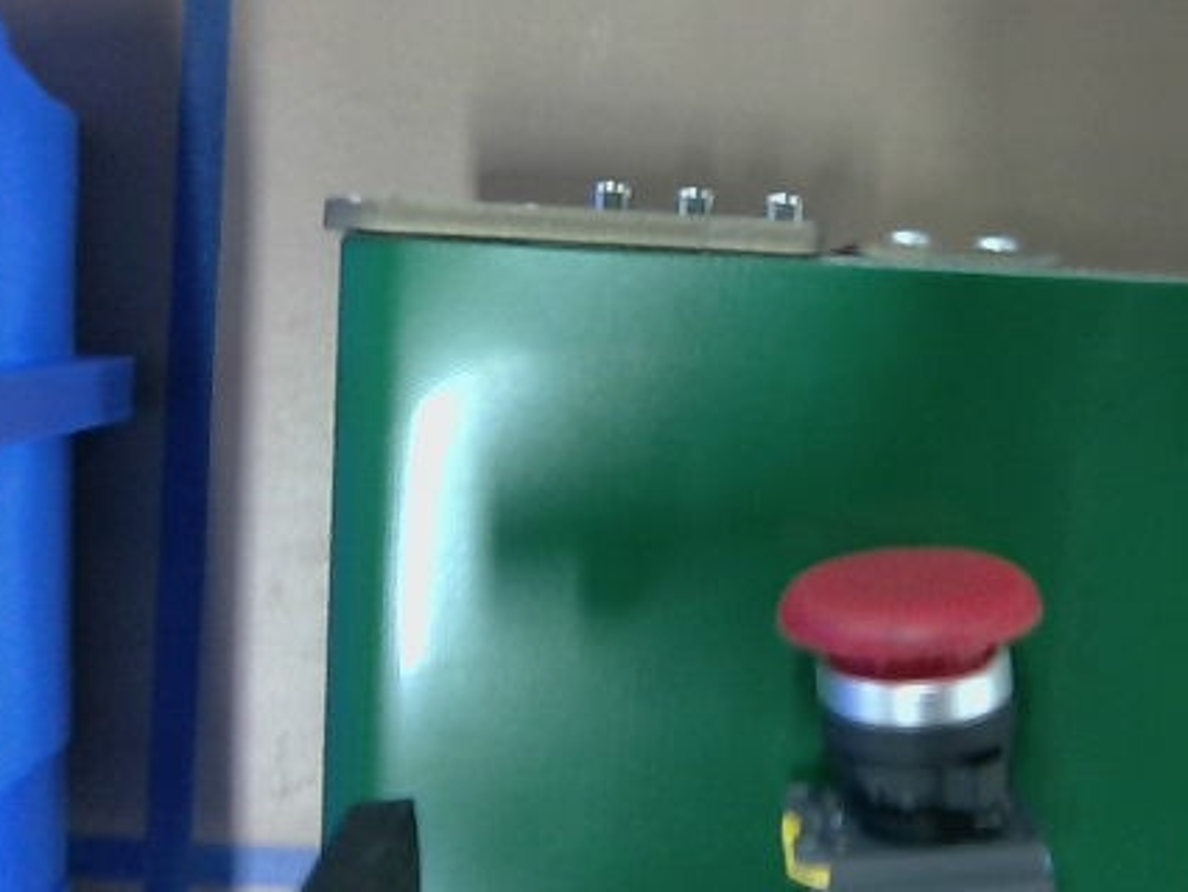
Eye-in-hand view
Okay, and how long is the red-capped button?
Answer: 0.043 metres
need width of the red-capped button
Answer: 0.021 metres
